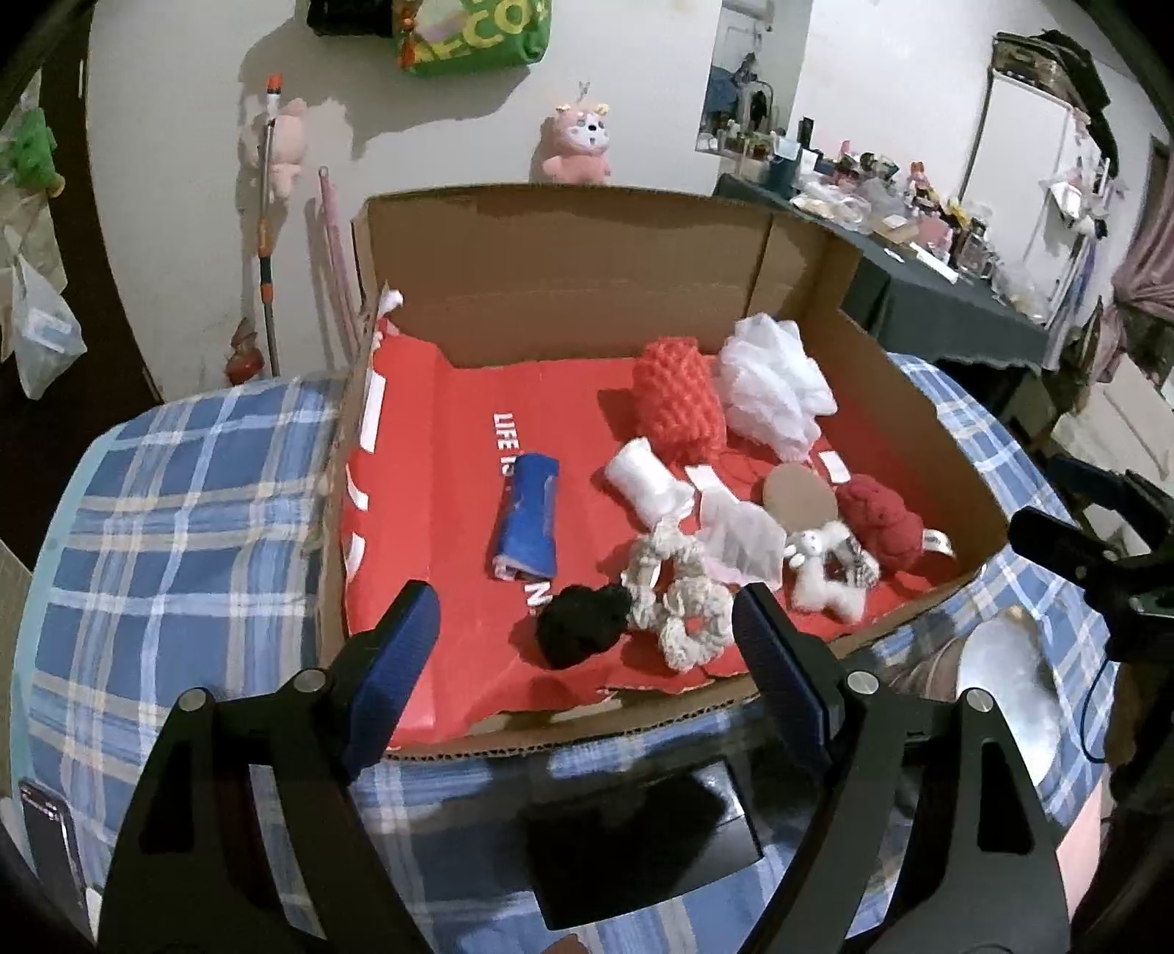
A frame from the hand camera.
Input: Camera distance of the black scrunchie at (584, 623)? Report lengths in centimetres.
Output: Depth: 17.1 centimetres.
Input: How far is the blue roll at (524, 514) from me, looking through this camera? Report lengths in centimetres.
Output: Close to 22.0 centimetres.
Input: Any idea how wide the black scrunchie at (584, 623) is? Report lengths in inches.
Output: About 1.7 inches, judging by the image.
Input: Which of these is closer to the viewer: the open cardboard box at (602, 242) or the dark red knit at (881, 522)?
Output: The nearer one is the dark red knit.
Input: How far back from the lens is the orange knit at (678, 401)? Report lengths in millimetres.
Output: 253 millimetres.
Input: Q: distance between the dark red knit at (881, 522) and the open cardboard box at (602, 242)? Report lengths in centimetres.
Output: Roughly 25.1 centimetres.
